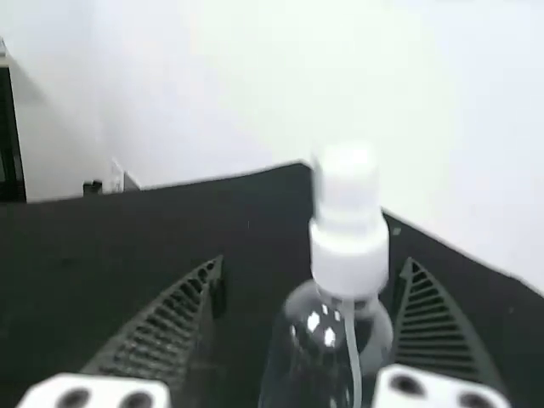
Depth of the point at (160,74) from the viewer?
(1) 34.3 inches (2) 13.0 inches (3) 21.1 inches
(1) 34.3 inches

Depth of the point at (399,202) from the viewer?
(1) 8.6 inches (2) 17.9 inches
(2) 17.9 inches

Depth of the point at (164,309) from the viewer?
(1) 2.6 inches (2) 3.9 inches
(2) 3.9 inches

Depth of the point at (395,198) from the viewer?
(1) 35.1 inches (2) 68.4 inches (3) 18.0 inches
(3) 18.0 inches

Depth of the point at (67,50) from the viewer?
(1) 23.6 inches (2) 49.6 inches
(2) 49.6 inches

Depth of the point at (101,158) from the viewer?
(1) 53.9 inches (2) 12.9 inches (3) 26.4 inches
(1) 53.9 inches

